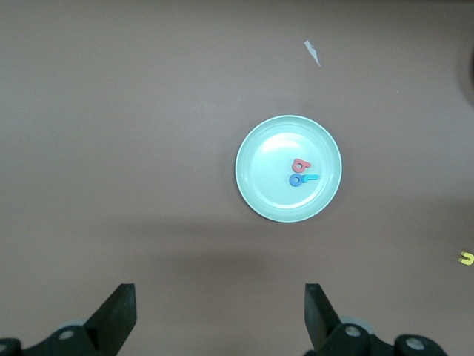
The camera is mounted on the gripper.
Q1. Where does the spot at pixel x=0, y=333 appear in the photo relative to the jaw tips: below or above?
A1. below

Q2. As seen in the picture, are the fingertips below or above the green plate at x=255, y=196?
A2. below

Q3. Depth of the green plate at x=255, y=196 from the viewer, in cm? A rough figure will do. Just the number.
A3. 55

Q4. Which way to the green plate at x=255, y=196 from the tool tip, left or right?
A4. right

